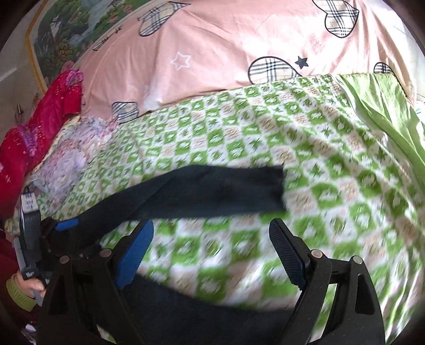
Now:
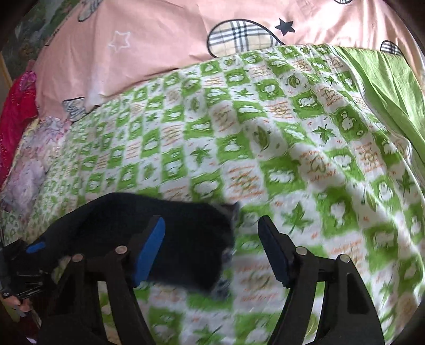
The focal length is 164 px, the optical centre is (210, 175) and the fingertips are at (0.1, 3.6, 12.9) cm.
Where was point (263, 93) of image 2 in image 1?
[289, 110]
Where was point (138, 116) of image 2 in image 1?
[200, 120]
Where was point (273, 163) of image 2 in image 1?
[299, 147]
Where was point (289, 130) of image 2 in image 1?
[307, 129]
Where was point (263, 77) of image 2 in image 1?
[288, 100]
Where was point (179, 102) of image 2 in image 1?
[233, 113]
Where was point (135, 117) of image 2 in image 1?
[197, 121]
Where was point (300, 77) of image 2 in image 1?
[312, 100]
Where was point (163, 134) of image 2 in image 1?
[225, 132]
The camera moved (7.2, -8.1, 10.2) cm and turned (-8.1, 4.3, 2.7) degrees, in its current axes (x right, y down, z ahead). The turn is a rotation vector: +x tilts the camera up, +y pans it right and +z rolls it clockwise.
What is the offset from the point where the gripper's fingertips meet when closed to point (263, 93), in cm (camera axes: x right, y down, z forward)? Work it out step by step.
Same point in image 1: (289, 110)
Lens distortion: too large to triangulate
Depth ≈ 20.3 cm
Right of the camera ≈ 7.5 cm
Down from the camera ≈ -11.6 cm
Offset = (right, down, depth) - fingertips = (7.5, -11.6, 20.3) - (0.1, 3.6, 12.9) = (7.4, -15.2, 7.4) cm
Would closing now pinch that exact spot? no
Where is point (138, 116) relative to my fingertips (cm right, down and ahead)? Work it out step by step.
Same point in image 1: (200, 120)
Lens distortion: too large to triangulate
Depth ≈ 27.2 cm
Right of the camera ≈ -13.5 cm
Down from the camera ≈ -11.1 cm
Offset = (right, down, depth) - fingertips = (-13.5, -11.1, 27.2) - (0.1, 3.6, 12.9) = (-13.6, -14.7, 14.3) cm
Would closing now pinch that exact spot? no
